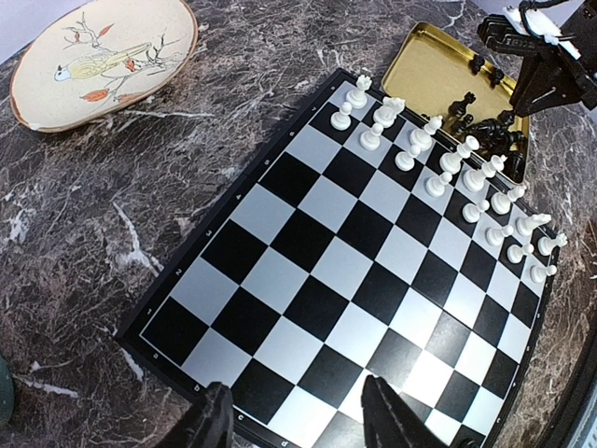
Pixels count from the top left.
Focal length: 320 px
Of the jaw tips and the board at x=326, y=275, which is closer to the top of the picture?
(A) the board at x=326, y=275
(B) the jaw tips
(A)

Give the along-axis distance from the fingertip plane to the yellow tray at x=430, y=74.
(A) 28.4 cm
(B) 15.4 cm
(A)

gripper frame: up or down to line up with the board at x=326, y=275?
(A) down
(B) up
(A)

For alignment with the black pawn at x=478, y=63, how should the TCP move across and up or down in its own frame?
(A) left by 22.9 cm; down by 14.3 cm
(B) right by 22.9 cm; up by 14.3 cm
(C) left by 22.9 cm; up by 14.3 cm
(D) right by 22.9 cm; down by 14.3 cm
(B)

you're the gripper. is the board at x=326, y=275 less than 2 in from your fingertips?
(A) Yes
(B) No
(B)

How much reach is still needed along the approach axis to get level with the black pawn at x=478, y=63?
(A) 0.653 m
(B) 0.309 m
(B)

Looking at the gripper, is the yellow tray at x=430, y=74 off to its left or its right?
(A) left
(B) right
(B)

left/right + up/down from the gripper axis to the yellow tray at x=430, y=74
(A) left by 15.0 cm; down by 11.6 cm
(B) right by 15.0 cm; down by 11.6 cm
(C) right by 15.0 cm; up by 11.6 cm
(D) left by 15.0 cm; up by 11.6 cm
(C)

